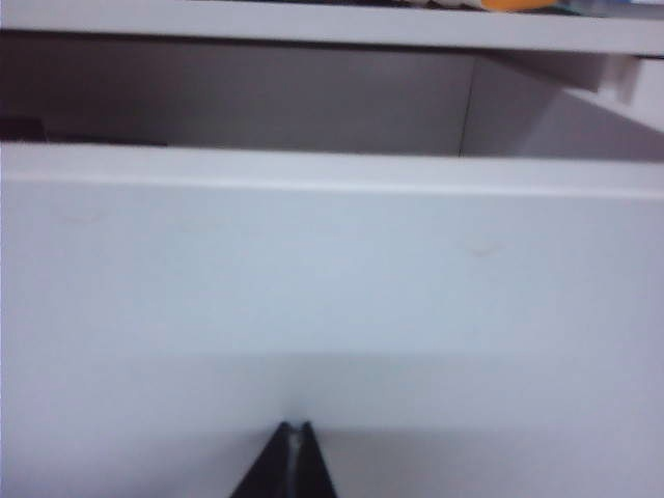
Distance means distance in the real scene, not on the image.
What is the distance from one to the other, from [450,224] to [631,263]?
0.035 meters

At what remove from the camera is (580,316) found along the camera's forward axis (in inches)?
3.59

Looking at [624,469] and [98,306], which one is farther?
[624,469]

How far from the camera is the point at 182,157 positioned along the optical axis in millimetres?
85

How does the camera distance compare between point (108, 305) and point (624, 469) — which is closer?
point (108, 305)

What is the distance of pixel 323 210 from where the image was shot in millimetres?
80

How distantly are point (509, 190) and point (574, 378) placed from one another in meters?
0.044

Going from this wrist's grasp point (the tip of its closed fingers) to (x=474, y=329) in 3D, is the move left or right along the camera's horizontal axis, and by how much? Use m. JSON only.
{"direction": "right", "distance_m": 0.035}

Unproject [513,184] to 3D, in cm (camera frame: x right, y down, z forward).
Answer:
(3.0, -1.2, 8.3)

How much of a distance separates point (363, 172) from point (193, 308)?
4.0 cm

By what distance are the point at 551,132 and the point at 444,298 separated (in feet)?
0.796

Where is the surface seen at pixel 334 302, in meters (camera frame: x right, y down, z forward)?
(-0.001, 0.010, 0.087)

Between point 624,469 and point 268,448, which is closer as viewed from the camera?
point 268,448

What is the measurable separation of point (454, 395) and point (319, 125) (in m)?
0.375

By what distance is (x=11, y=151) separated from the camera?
83 millimetres

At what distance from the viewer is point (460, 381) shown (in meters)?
0.096

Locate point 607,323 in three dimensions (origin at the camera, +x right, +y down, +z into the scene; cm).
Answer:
(5.2, 1.4, 9.2)

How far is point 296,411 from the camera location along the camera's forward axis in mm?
95

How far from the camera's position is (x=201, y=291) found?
0.085 meters

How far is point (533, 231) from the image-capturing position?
84 millimetres

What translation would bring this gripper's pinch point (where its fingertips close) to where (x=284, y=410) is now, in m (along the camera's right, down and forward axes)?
(-0.002, -0.006, 0.000)

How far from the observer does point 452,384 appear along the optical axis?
0.096 meters

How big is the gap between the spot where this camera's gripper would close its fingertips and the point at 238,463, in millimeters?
15

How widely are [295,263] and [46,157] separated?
0.154 feet
